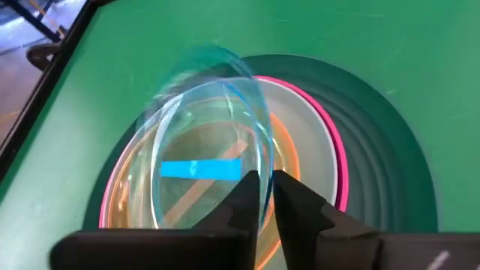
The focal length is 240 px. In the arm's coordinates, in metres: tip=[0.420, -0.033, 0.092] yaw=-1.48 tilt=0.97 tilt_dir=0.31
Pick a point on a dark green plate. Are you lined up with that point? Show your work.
Dark green plate: pixel (382, 157)
Going straight down, the gripper lands at: (293, 225)
Offset right in the picture ≈ 0.067 m
Offset up in the picture ≈ 0.032 m
Picture right, in the arm's axes = (cos(yaw), sin(yaw)) = (cos(-1.48), sin(-1.48)) = (0.091, -0.996)
Picture up, in the arm's axes = (-sin(yaw), cos(yaw)) = (0.996, 0.091)
Move = offset right × picture right + offset up × picture up = 0.067 × (0.091, -0.996) + 0.032 × (0.996, 0.091) = (0.038, -0.064) m
Target = tip + move = (0.420, -0.033) + (0.038, -0.064) = (0.458, -0.097) m
Distance to move = √(0.038² + (-0.064)²) = 0.074 m
Lined up (within 0.02 m)? 0.074 ≥ 0.02, so no
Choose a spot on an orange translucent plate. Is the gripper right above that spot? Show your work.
Orange translucent plate: pixel (123, 202)
Going straight down, the gripper lands at: (293, 225)
Offset right in the picture ≈ -0.110 m
Offset up in the picture ≈ 0.012 m
Picture right, in the arm's axes = (cos(yaw), sin(yaw)) = (cos(-1.48), sin(-1.48)) = (0.091, -0.996)
Picture up, in the arm's axes = (-sin(yaw), cos(yaw)) = (0.996, 0.091)
Move = offset right × picture right + offset up × picture up = -0.110 × (0.091, -0.996) + 0.012 × (0.996, 0.091) = (0.002, 0.111) m
Target = tip + move = (0.420, -0.033) + (0.002, 0.111) = (0.422, 0.078) m
Distance to move = √(0.002² + 0.111²) = 0.111 m
Lined up (within 0.02 m)? 0.111 ≥ 0.02, so no
